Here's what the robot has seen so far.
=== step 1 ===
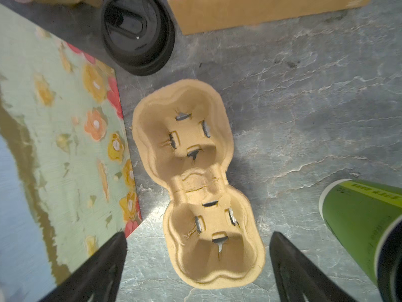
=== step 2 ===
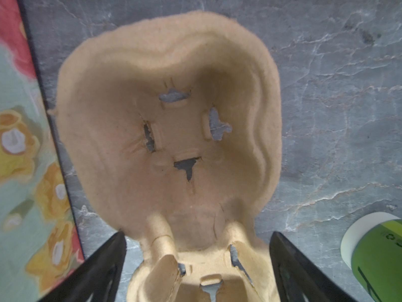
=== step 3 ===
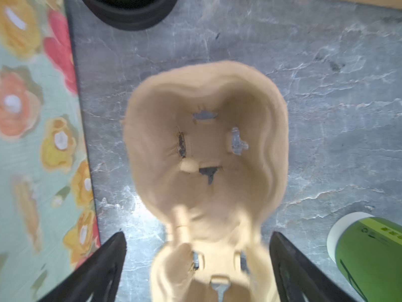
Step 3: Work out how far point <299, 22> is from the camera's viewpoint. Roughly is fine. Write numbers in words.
fourteen centimetres

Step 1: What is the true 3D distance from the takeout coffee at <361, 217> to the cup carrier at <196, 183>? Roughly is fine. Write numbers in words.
fourteen centimetres

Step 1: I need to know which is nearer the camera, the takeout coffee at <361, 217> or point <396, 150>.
the takeout coffee at <361, 217>

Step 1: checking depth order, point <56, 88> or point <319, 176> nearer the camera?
point <56, 88>

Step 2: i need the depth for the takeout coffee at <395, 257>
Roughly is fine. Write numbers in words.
thirteen centimetres

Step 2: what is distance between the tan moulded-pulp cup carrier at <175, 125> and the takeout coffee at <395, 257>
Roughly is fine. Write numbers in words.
eighteen centimetres

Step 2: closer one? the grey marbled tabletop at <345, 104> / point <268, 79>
point <268, 79>

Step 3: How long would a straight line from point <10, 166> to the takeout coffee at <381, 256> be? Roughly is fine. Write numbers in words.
twenty-five centimetres

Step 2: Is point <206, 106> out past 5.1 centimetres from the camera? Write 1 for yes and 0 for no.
1

